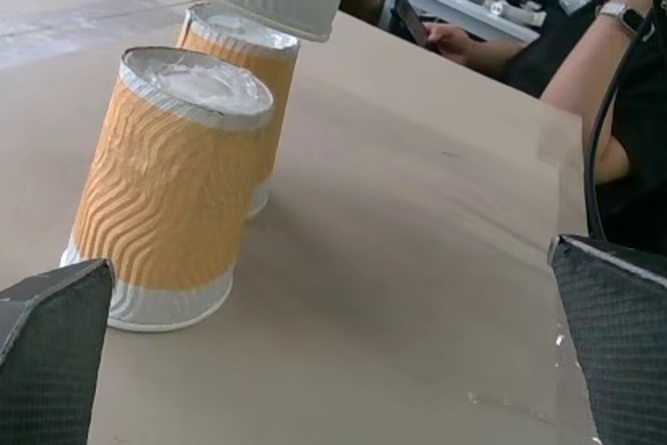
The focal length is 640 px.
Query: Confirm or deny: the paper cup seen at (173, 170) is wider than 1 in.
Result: Yep
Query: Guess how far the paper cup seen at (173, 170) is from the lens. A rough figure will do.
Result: 21 cm
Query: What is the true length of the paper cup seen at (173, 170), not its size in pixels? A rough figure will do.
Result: 10 cm
